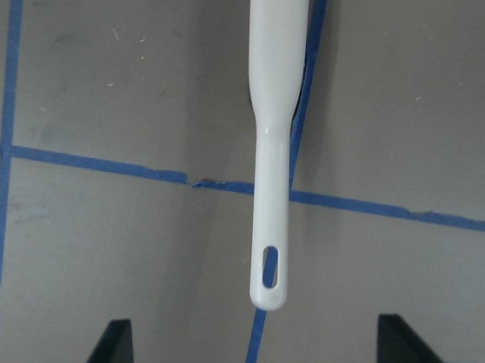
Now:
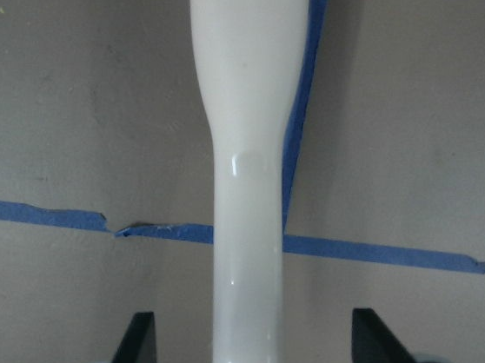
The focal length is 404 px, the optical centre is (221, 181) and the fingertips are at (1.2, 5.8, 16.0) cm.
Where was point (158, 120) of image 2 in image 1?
[221, 119]
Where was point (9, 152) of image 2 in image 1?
[137, 136]
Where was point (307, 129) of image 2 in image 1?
[305, 126]
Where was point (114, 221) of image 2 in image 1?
[191, 178]
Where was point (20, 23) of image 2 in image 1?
[151, 64]
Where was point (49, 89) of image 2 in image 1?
[163, 100]
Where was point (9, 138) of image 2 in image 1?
[139, 128]
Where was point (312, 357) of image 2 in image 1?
[307, 272]
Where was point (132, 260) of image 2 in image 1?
[200, 202]
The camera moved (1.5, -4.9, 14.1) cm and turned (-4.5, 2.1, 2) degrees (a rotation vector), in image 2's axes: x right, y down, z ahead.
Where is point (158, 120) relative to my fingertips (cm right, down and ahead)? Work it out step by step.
Same point in image 1: (221, 119)
Lens distortion: small
With the camera's turn undone = (221, 119) rotated by (4.5, -2.1, -2) degrees = (203, 86)
Parallax in x = 203 - 158 = 45 px
Pixels from centre = 203 - 221 = -18 px
Depth = (focal length · move right - pixels from centre · move ahead) / parallax = (404 · 1.5 - (-18) · 14.1) / 45 = (606 - (-253.8)) / 45 = 859.8 / 45 = 19.1 cm
Right of the camera = (x - centre x) · depth / focal length = (158 - 221) · 19.1 / 404 = -3.0 cm
Down from the camera = (y - centre y) · depth / focal length = (120 - 181) · 19.1 / 404 = -2.9 cm
Offset = (right, down, depth) - fingertips = (-3.0, -2.9, 19.1) - (1.2, 5.8, 16.0) = (-4.2, -8.7, 3.1) cm
Would closing now pinch that exact spot? no
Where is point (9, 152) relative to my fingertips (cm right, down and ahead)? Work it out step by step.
Same point in image 1: (137, 136)
Lens distortion: small
With the camera's turn undone = (137, 136) rotated by (4.5, -2.1, -2) degrees = (118, 106)
Parallax in x = 118 - 9 = 109 px
Pixels from centre = 118 - 221 = -103 px
Depth = (focal length · move right - pixels from centre · move ahead) / parallax = (404 · 1.5 - (-103) · 14.1) / 109 = (606 - (-1452.3)) / 109 = 2058.3 / 109 = 18.9 cm
Right of the camera = (x - centre x) · depth / focal length = (9 - 221) · 18.9 / 404 = -9.9 cm
Down from the camera = (y - centre y) · depth / focal length = (152 - 181) · 18.9 / 404 = -1.4 cm
Offset = (right, down, depth) - fingertips = (-9.9, -1.4, 18.9) - (1.2, 5.8, 16.0) = (-11.1, -7.2, 2.9) cm
Would closing now pinch that exact spot? no
